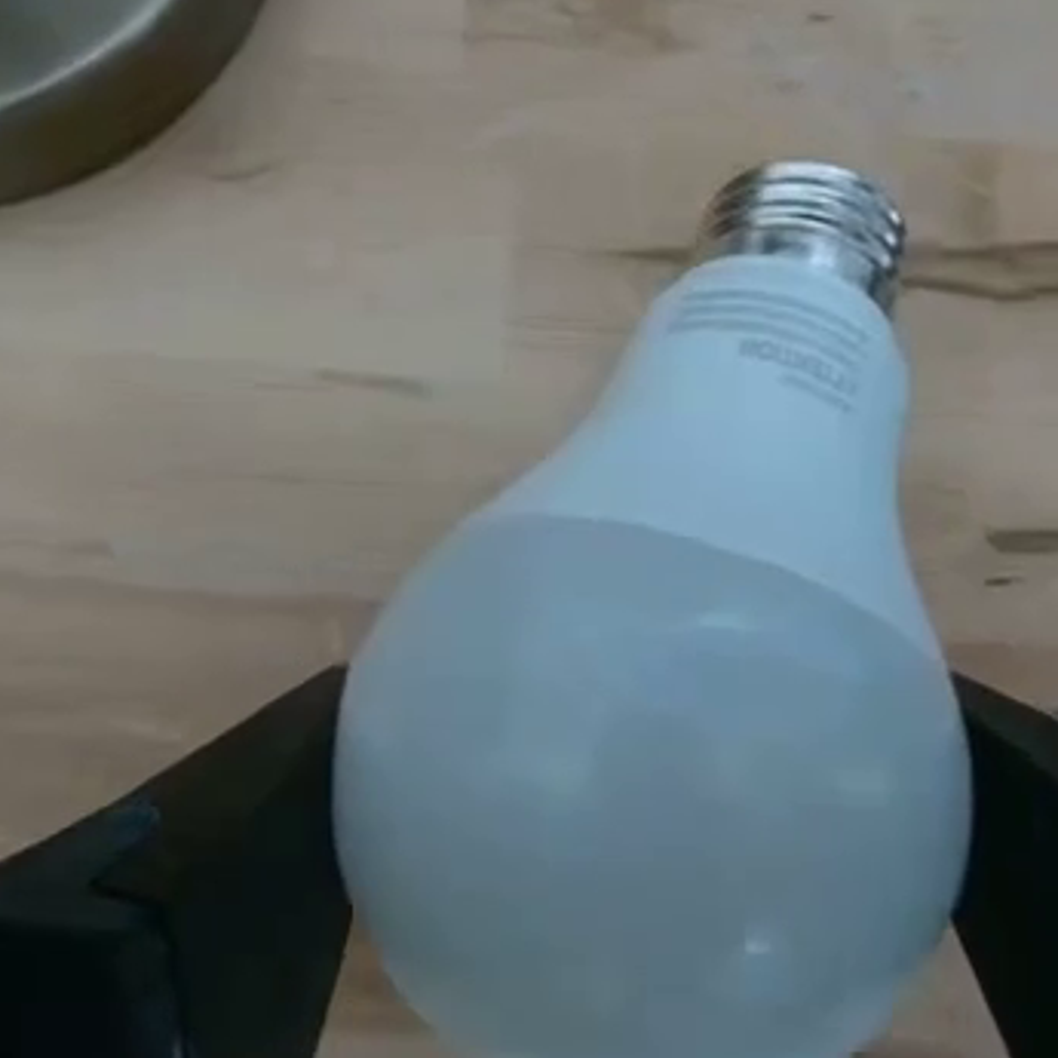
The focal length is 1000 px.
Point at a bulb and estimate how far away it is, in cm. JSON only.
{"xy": [654, 771], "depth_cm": 7.2}
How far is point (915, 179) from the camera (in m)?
0.144
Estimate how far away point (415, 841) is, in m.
0.076
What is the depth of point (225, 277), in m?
0.131
